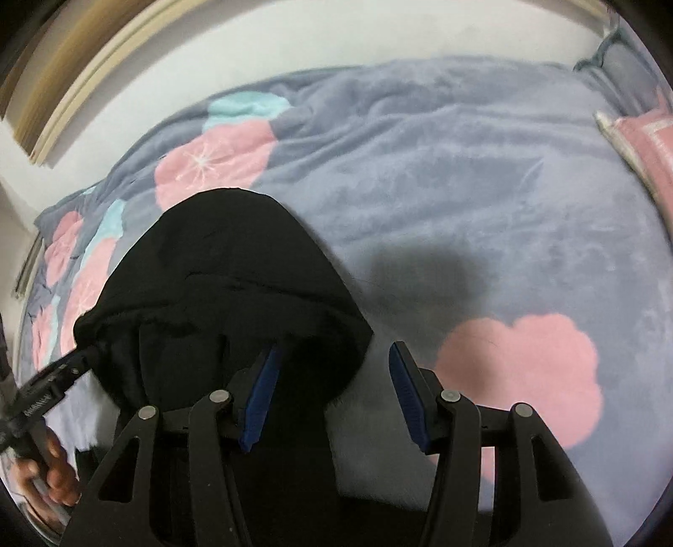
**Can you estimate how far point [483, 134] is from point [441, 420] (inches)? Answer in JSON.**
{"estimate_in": 10.8}

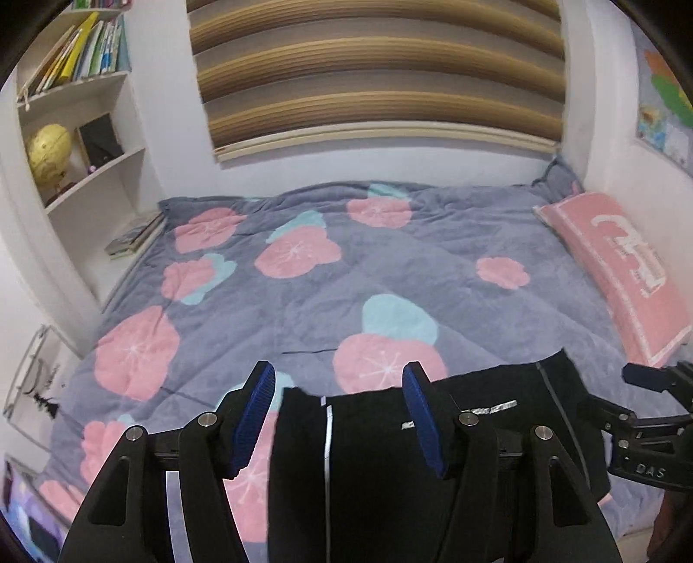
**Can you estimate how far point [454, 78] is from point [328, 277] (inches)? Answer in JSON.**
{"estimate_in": 30.5}

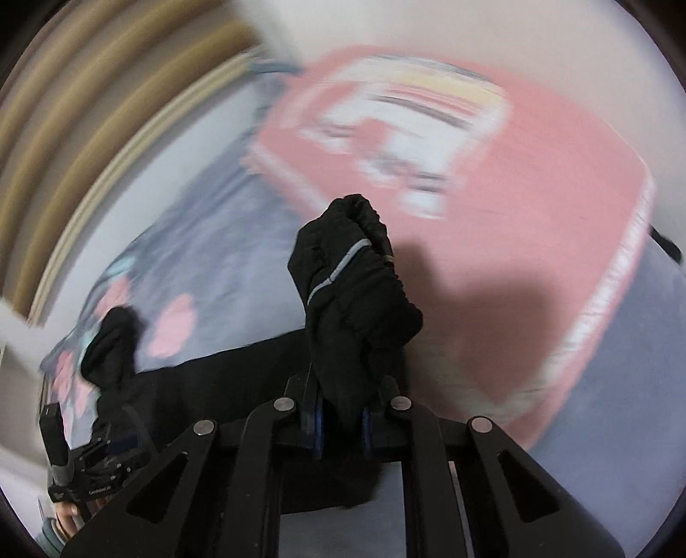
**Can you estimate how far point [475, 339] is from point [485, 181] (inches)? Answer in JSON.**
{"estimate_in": 5.5}

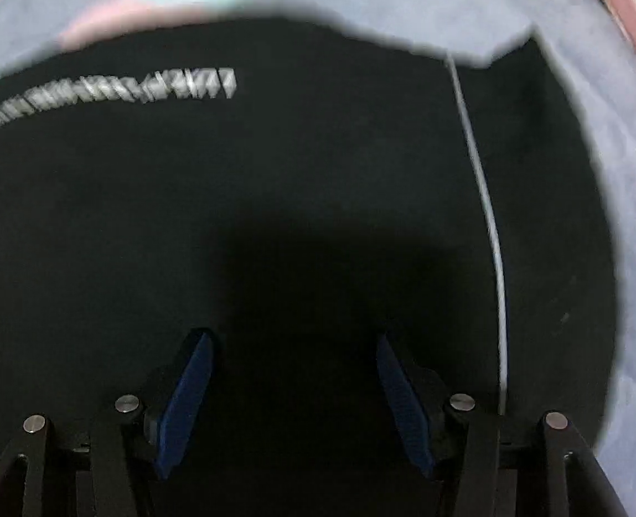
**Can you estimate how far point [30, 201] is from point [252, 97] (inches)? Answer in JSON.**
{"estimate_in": 4.3}

